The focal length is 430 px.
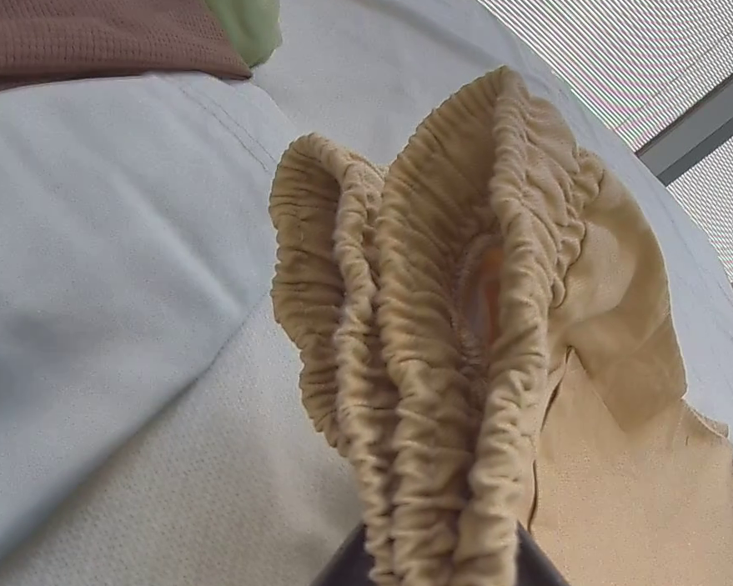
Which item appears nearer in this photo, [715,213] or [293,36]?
[293,36]

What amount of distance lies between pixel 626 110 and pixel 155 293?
1.456 m

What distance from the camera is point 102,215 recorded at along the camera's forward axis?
0.347 ft

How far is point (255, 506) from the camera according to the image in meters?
0.121

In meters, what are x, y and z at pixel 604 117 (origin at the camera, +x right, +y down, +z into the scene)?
(0.739, -0.558, 1.170)

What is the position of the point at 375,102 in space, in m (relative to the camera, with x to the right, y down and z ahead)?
(0.004, -0.130, 0.280)

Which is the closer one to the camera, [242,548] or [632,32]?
[242,548]

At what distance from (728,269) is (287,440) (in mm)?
1965

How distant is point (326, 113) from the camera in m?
0.244

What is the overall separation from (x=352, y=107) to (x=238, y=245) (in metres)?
0.162

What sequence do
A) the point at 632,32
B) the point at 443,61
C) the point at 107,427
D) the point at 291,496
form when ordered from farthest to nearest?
the point at 632,32 > the point at 443,61 > the point at 291,496 > the point at 107,427

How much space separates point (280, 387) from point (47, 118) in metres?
0.108

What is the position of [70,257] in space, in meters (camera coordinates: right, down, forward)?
(-0.074, -0.008, 0.098)

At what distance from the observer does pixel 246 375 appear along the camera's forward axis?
0.141m

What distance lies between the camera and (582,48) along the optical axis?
1023 mm

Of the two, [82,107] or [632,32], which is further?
[632,32]

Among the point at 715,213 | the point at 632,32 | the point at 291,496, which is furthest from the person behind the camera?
the point at 715,213

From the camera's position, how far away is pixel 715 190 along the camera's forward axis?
1.183m

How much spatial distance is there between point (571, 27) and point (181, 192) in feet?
4.153

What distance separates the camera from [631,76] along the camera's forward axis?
1050 millimetres

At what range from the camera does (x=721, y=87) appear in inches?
39.51

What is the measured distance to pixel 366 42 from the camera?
0.327m

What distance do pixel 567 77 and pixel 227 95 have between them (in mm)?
1270
